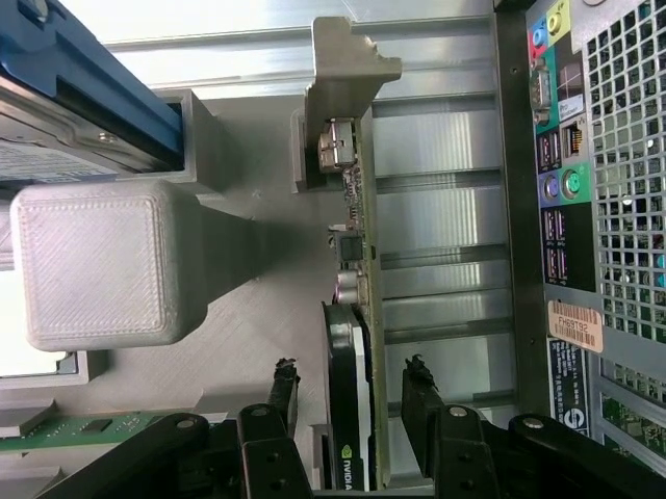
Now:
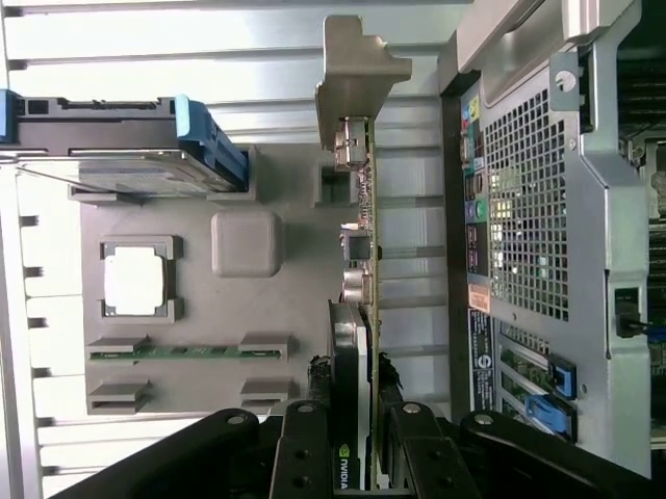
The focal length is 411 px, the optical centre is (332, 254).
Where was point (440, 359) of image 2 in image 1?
[503, 411]
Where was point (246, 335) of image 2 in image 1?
[205, 391]
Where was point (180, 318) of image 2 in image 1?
[101, 374]
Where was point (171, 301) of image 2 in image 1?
[82, 351]
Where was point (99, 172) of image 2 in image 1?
out of view
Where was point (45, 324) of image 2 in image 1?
out of view
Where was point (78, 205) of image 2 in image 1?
out of view
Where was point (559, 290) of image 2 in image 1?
out of view
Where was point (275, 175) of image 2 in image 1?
[238, 144]
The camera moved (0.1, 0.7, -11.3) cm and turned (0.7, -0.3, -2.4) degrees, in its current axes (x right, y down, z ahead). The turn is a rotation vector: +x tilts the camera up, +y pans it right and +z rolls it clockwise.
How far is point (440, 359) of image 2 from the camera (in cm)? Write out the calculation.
Same point in image 1: (503, 411)
Lens distortion: small
With the camera's turn undone = (503, 411) rotated by (-0.7, 0.3, 2.4) degrees = (499, 424)
Parallax in y = 424 - 359 = 65 px
Pixels from centre = 424 - 254 = 170 px
Depth = (focal length * move down - pixels from centre * move ahead) / parallax = (411 * 0.7 - 170 * (-11.3)) / 65 = (287.7 - (-1921)) / 65 = 2208.7 / 65 = 34.0 cm
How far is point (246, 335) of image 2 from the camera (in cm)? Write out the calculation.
Same point in image 1: (205, 391)
Lens distortion: small
With the camera's turn undone = (205, 391) rotated by (-0.7, 0.3, 2.4) degrees = (201, 391)
Parallax in y = 391 - 335 = 56 px
Pixels from centre = 391 - 254 = 137 px
Depth = (focal length * move down - pixels from centre * move ahead) / parallax = (411 * 0.7 - 137 * (-11.3)) / 56 = (287.7 - (-1548.1)) / 56 = 1835.8 / 56 = 32.8 cm
